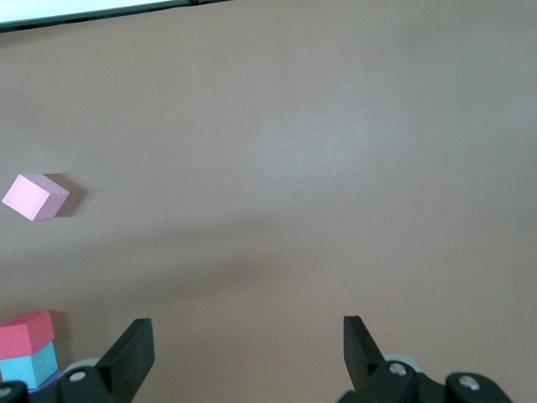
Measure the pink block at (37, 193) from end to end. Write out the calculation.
Real size ≈ 7.8 cm
Edge pixels: (24, 215), (47, 178)
Apparent size = √((47 - 24)² + (215 - 178)²) = 44 px
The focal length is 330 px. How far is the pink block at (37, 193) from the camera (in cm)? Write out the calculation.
Depth = focal length · real size / apparent size = 330 · 7.8 / 44 = 58.5 cm
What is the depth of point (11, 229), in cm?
62.4
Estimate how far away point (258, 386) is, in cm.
64.6
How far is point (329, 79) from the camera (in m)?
0.606
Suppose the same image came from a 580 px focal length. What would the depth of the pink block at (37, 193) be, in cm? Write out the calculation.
Depth = focal length · real size / apparent size = 580 · 7.8 / 44 = 102.8 cm
